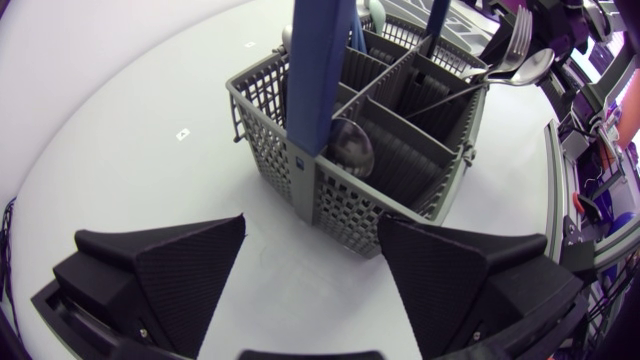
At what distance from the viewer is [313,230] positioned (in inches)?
8.07

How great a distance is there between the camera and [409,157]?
0.532 ft

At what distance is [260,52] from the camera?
0.369 metres

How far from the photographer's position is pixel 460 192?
22.6 centimetres

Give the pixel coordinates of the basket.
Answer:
[370, 150]

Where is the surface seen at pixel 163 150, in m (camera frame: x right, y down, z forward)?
(-0.191, -0.017, 0.251)

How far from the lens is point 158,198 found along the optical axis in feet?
0.706

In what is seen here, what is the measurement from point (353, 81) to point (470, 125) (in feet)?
0.396

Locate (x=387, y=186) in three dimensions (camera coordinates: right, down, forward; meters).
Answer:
(0.069, 0.021, 0.195)

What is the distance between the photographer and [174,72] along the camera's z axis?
346 millimetres

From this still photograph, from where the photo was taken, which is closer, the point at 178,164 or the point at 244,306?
the point at 244,306

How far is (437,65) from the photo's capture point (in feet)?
0.614

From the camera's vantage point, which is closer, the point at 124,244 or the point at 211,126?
the point at 124,244

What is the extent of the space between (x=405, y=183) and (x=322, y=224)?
80 millimetres

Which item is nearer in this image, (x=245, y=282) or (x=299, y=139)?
(x=299, y=139)

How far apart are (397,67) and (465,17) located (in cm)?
99.2

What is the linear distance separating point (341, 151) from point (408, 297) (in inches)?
3.29

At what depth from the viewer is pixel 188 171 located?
0.235m
